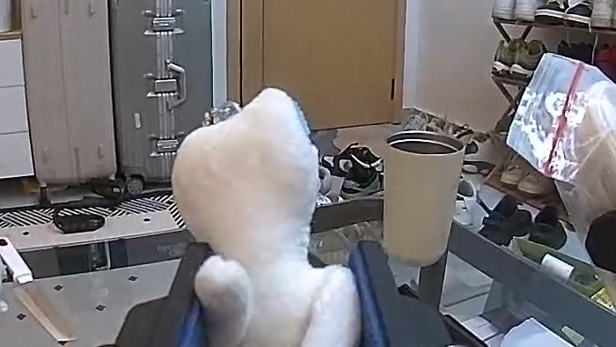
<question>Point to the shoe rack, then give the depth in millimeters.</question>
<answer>588,25, 1406 mm</answer>
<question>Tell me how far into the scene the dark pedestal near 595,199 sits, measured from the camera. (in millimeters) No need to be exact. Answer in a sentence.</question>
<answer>I can't tell, because I don't see any dark pedestal.</answer>
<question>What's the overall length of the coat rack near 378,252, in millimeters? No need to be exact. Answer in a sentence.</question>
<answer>I can't answer that: there isn't a coat rack in the photo.</answer>
